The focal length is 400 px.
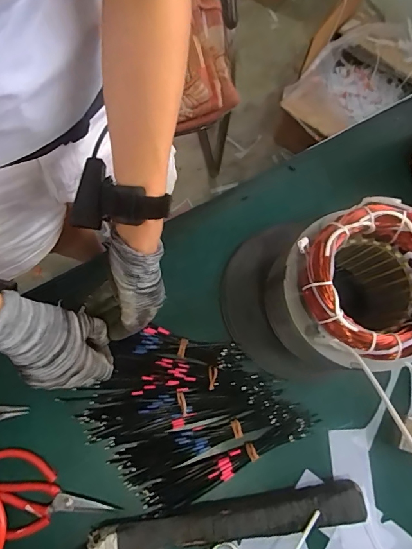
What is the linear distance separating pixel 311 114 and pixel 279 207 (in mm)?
589

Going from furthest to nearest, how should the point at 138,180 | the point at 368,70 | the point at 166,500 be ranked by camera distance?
1. the point at 368,70
2. the point at 166,500
3. the point at 138,180

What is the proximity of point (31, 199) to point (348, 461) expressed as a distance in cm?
48.6

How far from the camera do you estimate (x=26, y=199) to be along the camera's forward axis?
1.492 feet

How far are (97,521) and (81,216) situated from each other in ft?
1.089

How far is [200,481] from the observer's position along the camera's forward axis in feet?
1.491

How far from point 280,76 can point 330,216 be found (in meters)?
1.204

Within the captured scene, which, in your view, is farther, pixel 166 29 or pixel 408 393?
pixel 408 393

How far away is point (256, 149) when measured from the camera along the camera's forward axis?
137.3 cm

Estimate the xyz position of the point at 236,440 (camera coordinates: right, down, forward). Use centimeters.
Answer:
(3.5, 19.0, 46.7)

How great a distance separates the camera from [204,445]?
18.21 inches

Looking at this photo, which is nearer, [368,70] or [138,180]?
[138,180]

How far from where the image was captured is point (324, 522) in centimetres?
43.7

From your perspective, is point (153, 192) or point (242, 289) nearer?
point (153, 192)

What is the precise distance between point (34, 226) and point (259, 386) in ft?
1.198

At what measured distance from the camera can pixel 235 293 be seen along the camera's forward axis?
1.639 feet

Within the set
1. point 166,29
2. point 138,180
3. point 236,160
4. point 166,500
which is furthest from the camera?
point 236,160

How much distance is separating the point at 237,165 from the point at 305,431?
1051mm

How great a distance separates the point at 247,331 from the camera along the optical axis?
1.603ft

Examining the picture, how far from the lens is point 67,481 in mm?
441

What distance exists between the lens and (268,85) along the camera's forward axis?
138.7 centimetres

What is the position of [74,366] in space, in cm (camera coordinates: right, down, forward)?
(-12.7, 8.9, 38.0)

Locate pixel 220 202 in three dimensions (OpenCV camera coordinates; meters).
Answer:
(0.020, -0.100, 0.548)
